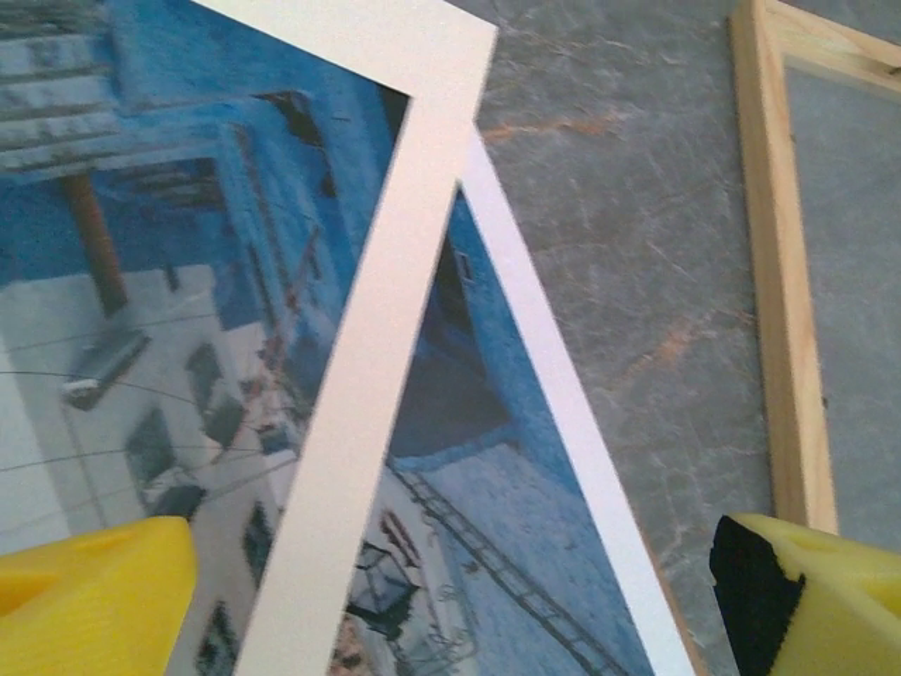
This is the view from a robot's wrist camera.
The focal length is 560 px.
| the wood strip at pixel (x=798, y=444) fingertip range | 19 cm |
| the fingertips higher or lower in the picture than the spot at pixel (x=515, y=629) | higher |
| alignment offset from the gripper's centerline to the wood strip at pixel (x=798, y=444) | right 14 cm, down 6 cm |
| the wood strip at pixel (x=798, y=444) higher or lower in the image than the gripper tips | higher |
